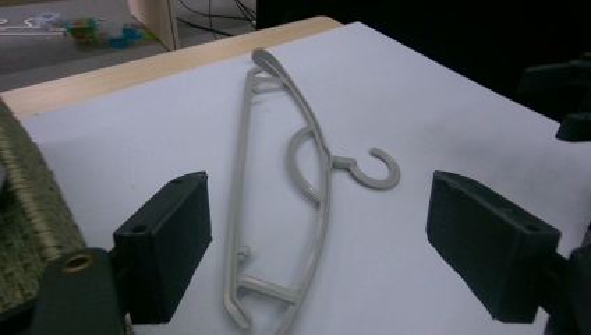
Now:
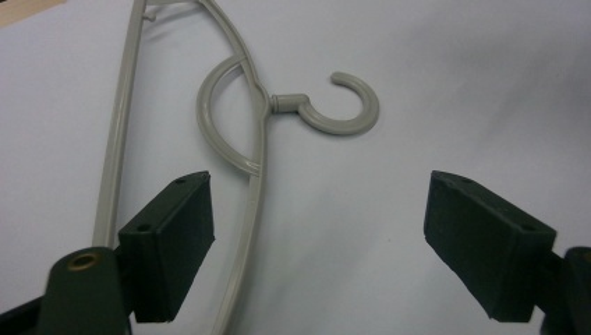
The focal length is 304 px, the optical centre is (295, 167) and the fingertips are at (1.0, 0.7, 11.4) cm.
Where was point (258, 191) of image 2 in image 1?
[323, 213]
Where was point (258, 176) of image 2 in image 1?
[323, 203]
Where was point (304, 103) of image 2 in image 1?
[353, 164]
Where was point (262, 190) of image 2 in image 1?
[326, 213]
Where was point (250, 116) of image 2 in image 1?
[317, 166]
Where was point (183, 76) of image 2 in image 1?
[274, 132]
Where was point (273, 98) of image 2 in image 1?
[334, 157]
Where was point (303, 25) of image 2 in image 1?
[353, 112]
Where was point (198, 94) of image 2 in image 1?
[286, 146]
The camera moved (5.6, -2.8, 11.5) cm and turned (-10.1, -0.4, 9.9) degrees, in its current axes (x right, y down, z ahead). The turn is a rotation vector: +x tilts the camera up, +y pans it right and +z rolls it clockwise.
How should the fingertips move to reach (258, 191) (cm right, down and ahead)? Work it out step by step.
Match in image 1: (323, 213)
Lens distortion: small
With the camera's turn undone = (323, 213) rotated by (10.1, 0.4, -9.9) degrees = (328, 154)
Parallax in x = 328 - 258 = 70 px
Pixels from centre = 328 - 295 = 33 px
Depth = (focal length * move right - pixels from centre * move ahead) / parallax = (304 * 5.6 - 33 * 11.5) / 70 = (1702.4 - 379.5) / 70 = 1322.9 / 70 = 18.9 cm
Right of the camera = (x - centre x) * depth / focal length = (258 - 295) * 18.9 / 304 = -2.3 cm
Down from the camera = (y - centre y) * depth / focal length = (191 - 167) * 18.9 / 304 = 1.5 cm
Offset = (right, down, depth) - fingertips = (-2.3, 1.5, 18.9) - (1.0, 0.7, 11.4) = (-3.3, 0.8, 7.5) cm
Is that point where the fingertips would close? no
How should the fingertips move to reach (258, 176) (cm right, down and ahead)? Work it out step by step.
Match in image 1: (323, 203)
Lens distortion: small
With the camera's turn undone = (323, 203) rotated by (10.1, 0.4, -9.9) degrees = (326, 144)
Parallax in x = 326 - 258 = 68 px
Pixels from centre = 326 - 295 = 31 px
Depth = (focal length * move right - pixels from centre * move ahead) / parallax = (304 * 5.6 - 31 * 11.5) / 68 = (1702.4 - 356.5) / 68 = 1345.9 / 68 = 19.8 cm
Right of the camera = (x - centre x) * depth / focal length = (258 - 295) * 19.8 / 304 = -2.4 cm
Down from the camera = (y - centre y) * depth / focal length = (176 - 167) * 19.8 / 304 = 0.6 cm
Offset = (right, down, depth) - fingertips = (-2.4, 0.6, 19.8) - (1.0, 0.7, 11.4) = (-3.4, -0.1, 8.4) cm
Is that point where the fingertips would close? no
